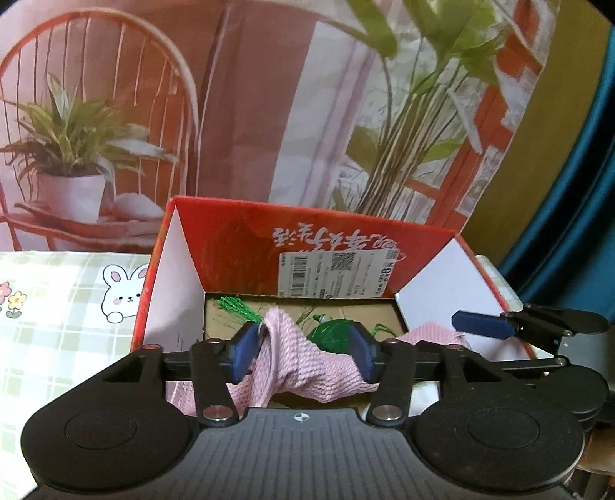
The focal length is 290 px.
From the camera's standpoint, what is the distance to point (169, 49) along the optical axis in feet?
0.80

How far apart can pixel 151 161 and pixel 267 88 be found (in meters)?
0.18

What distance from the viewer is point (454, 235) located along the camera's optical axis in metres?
0.30

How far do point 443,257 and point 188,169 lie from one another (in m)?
0.34

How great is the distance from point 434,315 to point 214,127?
1.138ft

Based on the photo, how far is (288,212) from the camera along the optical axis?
241 millimetres

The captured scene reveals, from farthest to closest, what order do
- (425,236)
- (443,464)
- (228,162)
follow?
1. (228,162)
2. (425,236)
3. (443,464)

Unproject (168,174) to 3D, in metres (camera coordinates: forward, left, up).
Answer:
(0.359, 0.186, 0.118)

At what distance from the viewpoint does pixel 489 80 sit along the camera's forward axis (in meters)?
0.30

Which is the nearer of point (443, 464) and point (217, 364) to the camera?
point (443, 464)

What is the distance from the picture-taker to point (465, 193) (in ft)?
1.49

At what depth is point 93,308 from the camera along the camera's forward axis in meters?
0.25

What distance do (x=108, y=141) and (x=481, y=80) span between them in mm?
542

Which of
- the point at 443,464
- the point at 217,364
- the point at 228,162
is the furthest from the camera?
the point at 228,162

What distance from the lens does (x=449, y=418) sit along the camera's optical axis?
5.3cm

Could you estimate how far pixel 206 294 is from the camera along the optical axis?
30.0cm

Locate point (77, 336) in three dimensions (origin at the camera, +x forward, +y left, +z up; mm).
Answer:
(218, 228, -79)

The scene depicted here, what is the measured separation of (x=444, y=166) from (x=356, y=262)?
262 millimetres

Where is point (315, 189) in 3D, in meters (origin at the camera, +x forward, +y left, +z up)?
(0.417, -0.020, 0.102)

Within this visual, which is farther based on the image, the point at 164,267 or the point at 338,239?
the point at 338,239

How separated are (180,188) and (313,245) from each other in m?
0.23

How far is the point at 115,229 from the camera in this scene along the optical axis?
395 millimetres

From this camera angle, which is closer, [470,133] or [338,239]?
[338,239]
